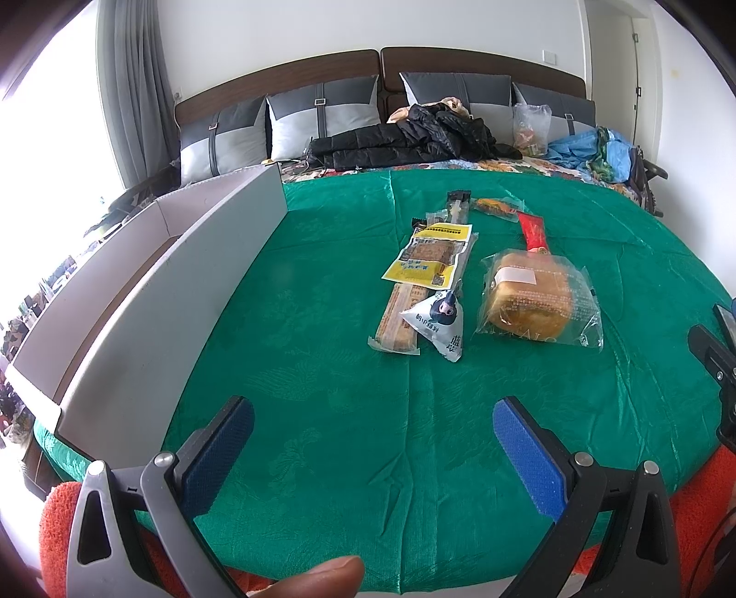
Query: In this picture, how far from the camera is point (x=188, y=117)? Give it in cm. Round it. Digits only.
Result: 113
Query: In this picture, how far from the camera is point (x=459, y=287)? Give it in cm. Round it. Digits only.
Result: 27
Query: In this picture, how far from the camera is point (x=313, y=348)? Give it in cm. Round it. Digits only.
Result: 25
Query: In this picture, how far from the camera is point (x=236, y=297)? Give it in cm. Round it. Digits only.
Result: 31
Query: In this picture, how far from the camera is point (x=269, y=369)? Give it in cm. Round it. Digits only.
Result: 23
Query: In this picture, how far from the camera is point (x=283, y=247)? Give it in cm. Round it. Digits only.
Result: 39
